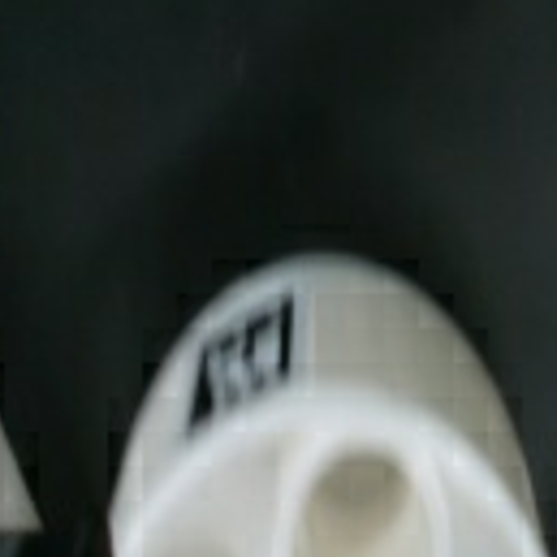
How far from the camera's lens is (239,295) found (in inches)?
5.60

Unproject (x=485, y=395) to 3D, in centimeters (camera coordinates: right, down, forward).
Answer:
(4.2, 1.3, 13.5)

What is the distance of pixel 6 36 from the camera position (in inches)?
5.44

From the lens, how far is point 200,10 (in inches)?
5.27

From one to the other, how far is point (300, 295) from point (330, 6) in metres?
0.032

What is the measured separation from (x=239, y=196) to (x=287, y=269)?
0.013 m

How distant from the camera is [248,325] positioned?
13.4 cm

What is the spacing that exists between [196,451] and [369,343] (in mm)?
32

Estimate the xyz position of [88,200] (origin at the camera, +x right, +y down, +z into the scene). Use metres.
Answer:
(-0.038, -0.009, 0.144)

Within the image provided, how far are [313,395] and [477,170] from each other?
0.152ft

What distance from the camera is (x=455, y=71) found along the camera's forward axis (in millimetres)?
132

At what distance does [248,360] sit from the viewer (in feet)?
0.416

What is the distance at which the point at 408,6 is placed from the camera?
0.427 feet

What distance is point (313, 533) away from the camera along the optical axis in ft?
0.490

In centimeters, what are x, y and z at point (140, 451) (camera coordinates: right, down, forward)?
(-2.6, 1.8, 13.6)

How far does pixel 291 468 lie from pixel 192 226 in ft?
0.114

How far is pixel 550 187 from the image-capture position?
0.445 ft

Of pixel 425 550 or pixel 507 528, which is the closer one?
pixel 507 528

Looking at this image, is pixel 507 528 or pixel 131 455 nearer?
pixel 507 528

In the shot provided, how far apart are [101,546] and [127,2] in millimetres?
70
